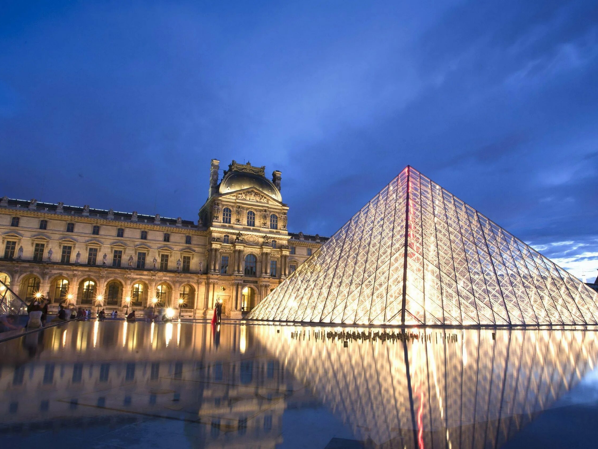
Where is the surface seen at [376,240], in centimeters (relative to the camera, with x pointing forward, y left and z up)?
(2144, -422, -89)

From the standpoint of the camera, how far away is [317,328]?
17942 millimetres

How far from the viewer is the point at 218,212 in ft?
138

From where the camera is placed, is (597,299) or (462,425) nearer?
(462,425)

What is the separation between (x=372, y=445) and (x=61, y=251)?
141 ft

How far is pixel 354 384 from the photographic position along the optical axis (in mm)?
4832

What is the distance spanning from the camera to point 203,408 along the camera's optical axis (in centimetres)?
349

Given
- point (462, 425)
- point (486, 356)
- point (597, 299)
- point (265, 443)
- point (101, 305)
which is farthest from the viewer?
point (101, 305)

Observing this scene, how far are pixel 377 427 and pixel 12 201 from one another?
46.2 metres

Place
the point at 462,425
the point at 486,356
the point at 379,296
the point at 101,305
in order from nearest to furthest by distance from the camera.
the point at 462,425 < the point at 486,356 < the point at 379,296 < the point at 101,305

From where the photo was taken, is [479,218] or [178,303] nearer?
[479,218]

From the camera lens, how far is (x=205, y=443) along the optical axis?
8.50 ft

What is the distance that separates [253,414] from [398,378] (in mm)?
2664

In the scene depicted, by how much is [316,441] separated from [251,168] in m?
47.3

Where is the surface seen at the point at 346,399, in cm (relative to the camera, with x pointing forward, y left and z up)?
(402, -48, -179)

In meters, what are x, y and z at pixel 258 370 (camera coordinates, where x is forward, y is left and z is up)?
(5.86, 0.60, -2.17)

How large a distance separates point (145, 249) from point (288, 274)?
50.4 ft

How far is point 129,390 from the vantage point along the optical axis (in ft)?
13.8

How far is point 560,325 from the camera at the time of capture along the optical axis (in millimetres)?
19721

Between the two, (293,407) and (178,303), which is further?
(178,303)

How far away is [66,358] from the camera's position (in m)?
6.71

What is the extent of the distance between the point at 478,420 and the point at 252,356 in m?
5.17

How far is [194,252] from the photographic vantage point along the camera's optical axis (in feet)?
143
